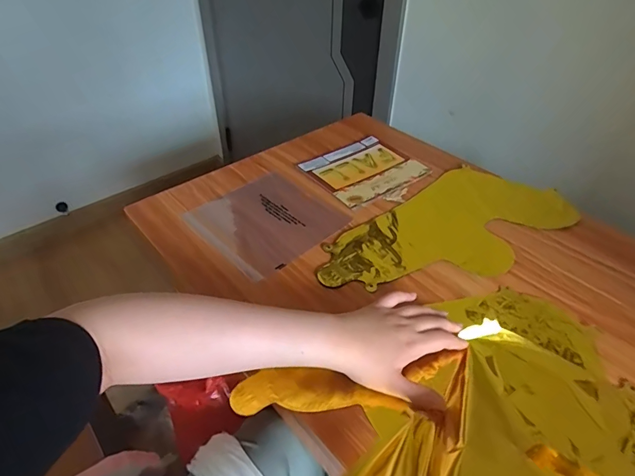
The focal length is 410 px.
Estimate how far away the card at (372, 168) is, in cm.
74.8
